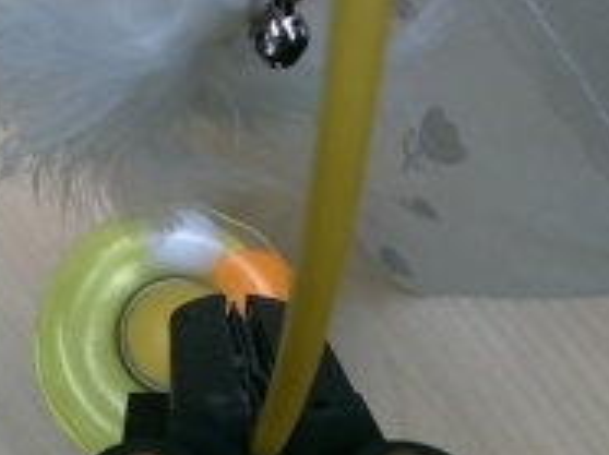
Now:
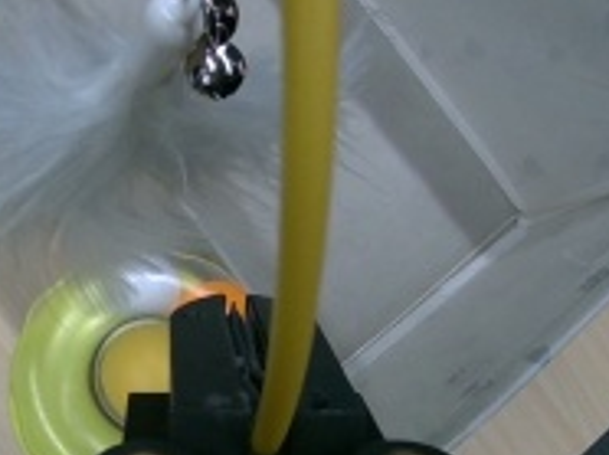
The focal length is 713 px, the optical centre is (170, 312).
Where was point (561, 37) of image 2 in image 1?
out of view
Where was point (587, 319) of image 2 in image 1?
out of view
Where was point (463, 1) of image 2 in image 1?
out of view
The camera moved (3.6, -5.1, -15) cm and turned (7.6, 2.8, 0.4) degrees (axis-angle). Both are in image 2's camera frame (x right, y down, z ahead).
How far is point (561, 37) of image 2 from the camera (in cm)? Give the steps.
Match in image 1: out of view, so can't triangulate
Depth ≈ 42.2 cm
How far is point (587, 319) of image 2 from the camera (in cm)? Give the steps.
Match in image 1: out of view, so can't triangulate
Depth ≈ 31.5 cm
